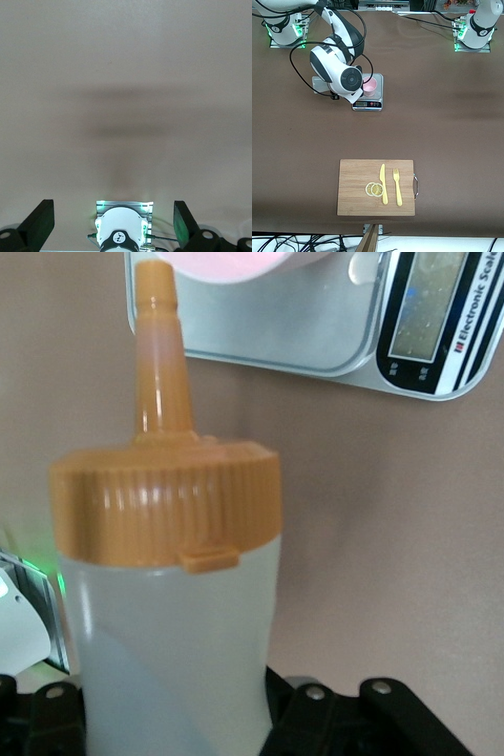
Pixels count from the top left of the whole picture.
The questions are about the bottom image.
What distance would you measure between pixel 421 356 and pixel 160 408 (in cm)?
14.6

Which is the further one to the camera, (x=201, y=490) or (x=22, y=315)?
(x=22, y=315)

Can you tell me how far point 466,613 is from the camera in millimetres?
275

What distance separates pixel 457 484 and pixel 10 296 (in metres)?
0.370

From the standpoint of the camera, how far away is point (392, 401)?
0.786 ft

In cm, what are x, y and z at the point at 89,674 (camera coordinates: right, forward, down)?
(-4.2, 10.1, 4.4)

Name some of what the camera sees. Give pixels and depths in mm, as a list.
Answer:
- sauce bottle (170,651): 96 mm

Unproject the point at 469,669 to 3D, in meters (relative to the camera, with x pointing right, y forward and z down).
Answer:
(0.153, 0.292, 0.116)

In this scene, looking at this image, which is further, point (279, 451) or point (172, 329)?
point (279, 451)

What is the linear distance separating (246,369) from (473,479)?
6.04 inches

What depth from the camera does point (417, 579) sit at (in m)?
0.280

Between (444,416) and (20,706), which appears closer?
(20,706)

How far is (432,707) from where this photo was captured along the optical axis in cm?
32.0

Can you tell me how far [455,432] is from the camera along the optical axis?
0.764 feet

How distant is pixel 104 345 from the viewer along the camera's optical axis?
0.308 metres

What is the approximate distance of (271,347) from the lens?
0.720 feet

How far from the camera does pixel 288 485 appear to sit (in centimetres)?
29.2

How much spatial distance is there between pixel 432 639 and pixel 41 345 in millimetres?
388
